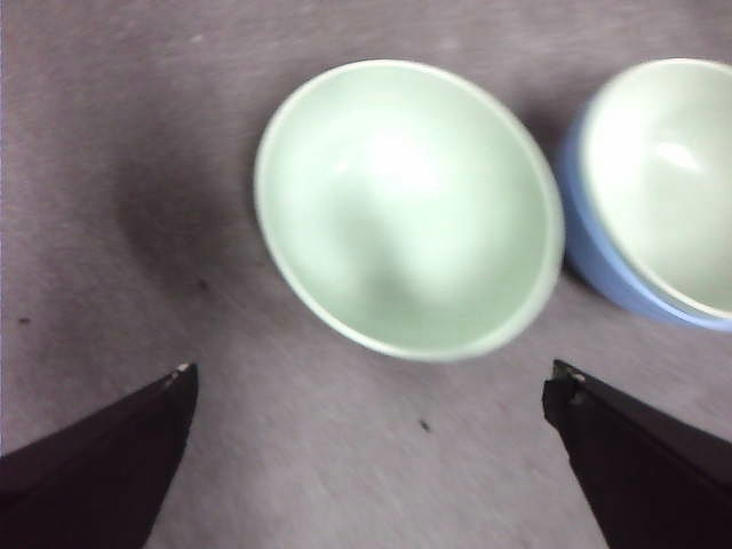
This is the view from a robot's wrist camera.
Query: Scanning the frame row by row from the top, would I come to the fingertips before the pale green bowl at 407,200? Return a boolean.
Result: False.
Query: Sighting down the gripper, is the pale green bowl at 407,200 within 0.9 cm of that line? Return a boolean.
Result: false
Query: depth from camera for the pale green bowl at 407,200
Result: The pale green bowl at 407,200 sits about 27.9 cm away.
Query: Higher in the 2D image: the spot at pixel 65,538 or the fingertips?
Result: The fingertips are higher in the 2D image.
